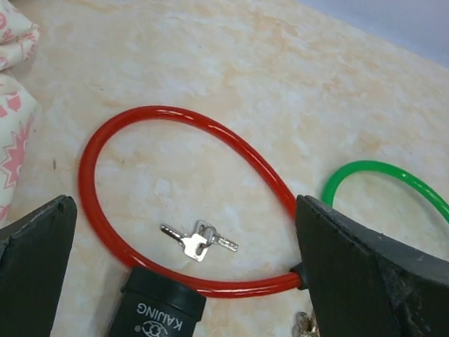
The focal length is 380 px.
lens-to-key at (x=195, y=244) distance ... 12 in
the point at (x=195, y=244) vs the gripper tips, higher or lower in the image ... lower
